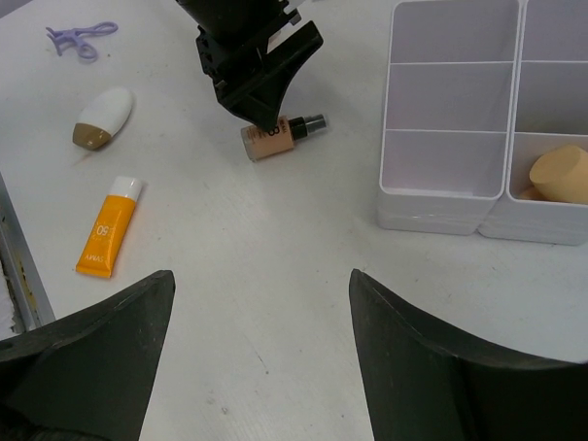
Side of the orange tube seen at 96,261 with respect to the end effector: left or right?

left

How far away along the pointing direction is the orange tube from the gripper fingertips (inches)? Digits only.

5.9

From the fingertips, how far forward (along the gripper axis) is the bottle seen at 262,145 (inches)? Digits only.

10.0

